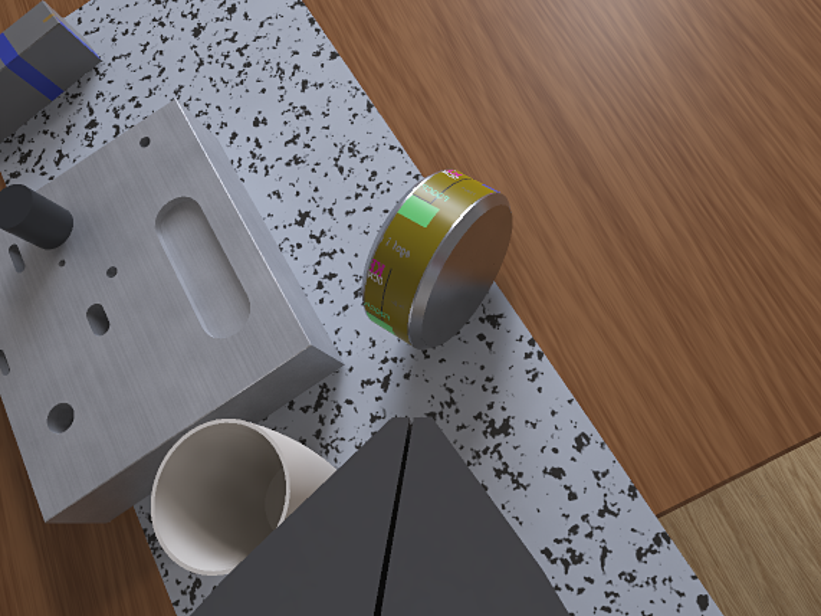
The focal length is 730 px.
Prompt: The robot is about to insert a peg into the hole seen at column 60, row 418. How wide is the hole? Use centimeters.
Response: 1.5 cm

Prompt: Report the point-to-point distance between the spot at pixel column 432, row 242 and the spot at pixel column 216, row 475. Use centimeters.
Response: 15.0 cm

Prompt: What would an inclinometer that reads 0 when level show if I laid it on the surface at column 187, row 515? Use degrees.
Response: 87°

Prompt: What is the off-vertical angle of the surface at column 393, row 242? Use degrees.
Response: 75°

